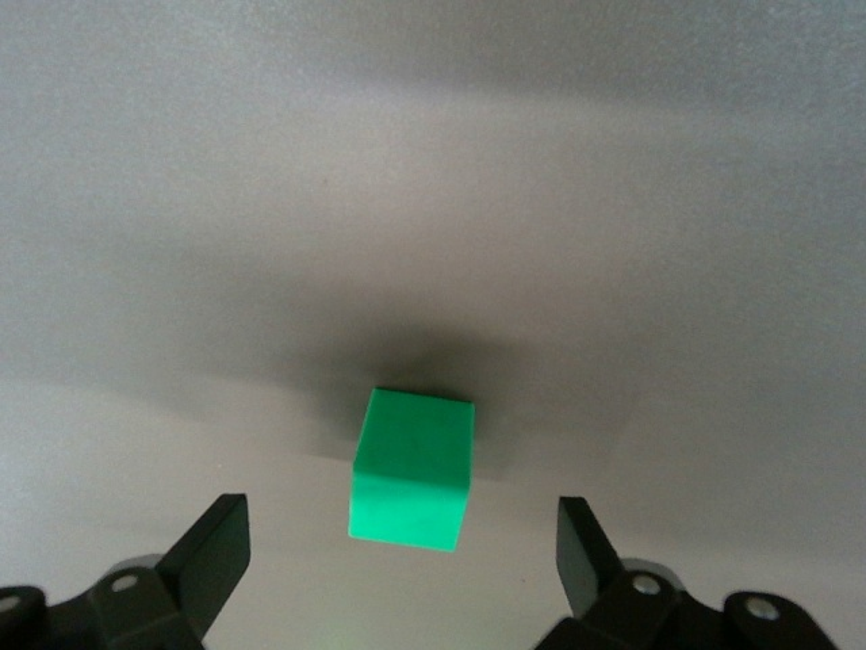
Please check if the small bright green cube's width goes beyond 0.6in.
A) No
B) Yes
B)
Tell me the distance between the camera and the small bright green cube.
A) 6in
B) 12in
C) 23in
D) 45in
A)
